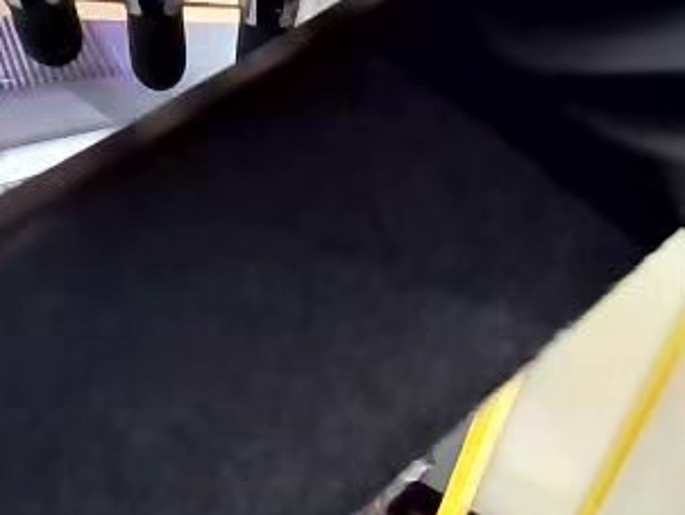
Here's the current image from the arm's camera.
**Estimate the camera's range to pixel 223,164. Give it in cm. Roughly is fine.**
About 10 cm.

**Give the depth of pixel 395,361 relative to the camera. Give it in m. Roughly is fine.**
About 0.09 m.

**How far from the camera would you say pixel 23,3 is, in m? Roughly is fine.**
About 0.13 m.

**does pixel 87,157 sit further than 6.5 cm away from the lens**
Yes.

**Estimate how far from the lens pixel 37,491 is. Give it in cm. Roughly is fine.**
About 8 cm.

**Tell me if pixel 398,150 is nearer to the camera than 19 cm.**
Yes.

